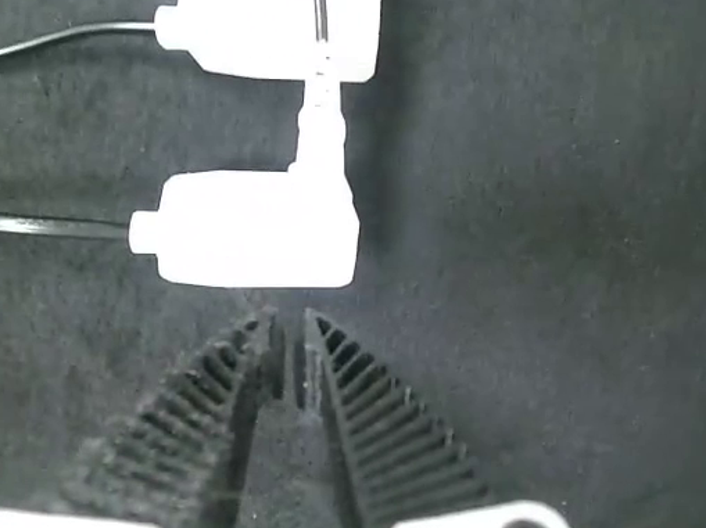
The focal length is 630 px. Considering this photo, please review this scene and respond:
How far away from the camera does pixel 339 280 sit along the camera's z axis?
6.18 inches

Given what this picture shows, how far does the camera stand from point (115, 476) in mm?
87

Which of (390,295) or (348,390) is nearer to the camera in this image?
(348,390)

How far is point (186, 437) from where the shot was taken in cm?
9.5

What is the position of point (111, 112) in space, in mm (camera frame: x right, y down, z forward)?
(-69, -43, 176)

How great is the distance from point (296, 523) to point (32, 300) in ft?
0.34

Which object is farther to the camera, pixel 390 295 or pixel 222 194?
pixel 390 295

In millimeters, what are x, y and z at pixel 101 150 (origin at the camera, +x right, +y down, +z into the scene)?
(-72, -33, 177)

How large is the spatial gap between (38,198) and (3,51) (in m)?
0.04

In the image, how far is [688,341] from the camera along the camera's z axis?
0.19 m

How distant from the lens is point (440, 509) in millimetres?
85

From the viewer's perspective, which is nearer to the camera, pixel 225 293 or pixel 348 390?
pixel 348 390

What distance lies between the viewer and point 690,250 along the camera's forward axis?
184 mm

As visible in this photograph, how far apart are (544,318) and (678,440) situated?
5.4 cm

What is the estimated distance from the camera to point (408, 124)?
178 millimetres

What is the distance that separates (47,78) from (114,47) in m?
0.02

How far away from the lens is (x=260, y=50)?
0.501ft

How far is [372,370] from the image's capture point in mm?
113

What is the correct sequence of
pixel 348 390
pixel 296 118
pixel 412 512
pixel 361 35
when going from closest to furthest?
1. pixel 412 512
2. pixel 348 390
3. pixel 361 35
4. pixel 296 118

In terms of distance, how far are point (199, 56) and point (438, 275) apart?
0.293 ft

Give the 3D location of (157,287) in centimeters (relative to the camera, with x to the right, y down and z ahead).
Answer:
(-5.7, 0.7, 18.3)

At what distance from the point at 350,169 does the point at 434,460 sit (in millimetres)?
103

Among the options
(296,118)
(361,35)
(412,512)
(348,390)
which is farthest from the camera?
(296,118)
